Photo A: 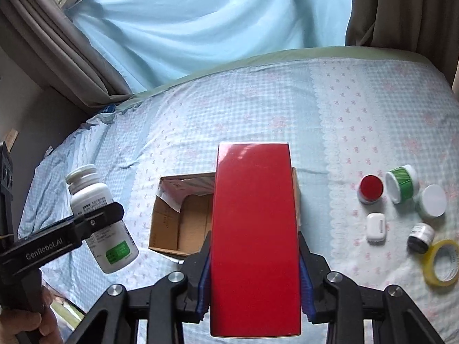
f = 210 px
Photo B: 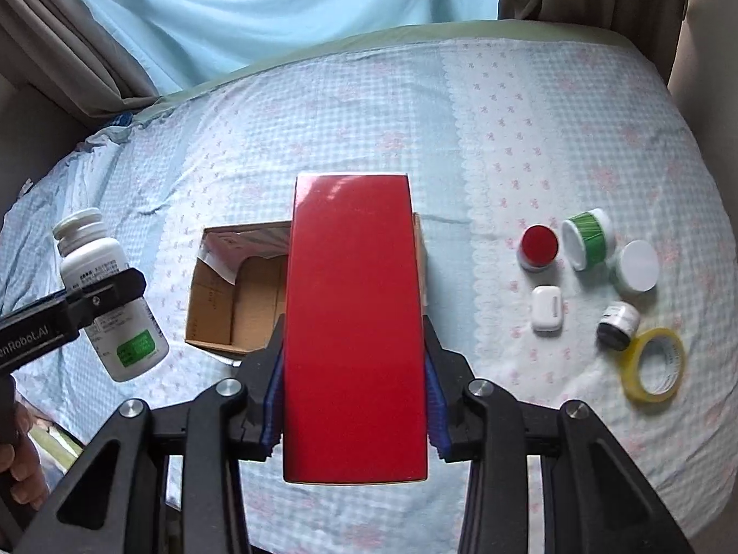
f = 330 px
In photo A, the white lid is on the right.
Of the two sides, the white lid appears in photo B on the right.
